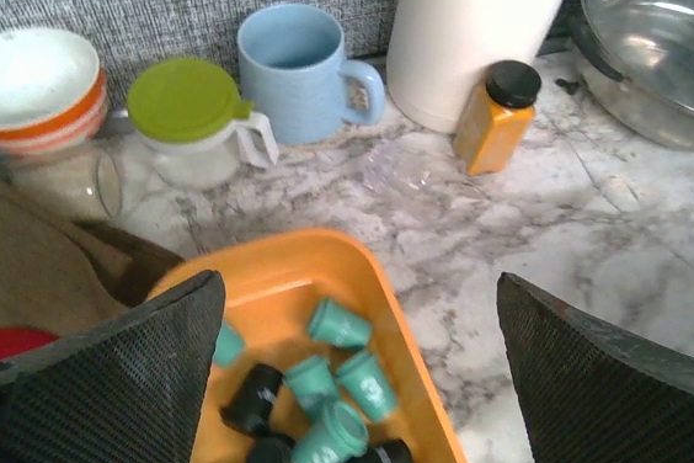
Horizontal move in the image needed to bring the blue mug to the orange bottle: right.
direction to move the orange bottle to reach the orange basket located at column 278, row 277, left or right: left
The answer for where the orange basket located at column 278, row 277 is vertically in the image relative to the blue mug is down.
the on-screen vertical direction for getting the orange basket located at column 278, row 277 to the orange bottle is up
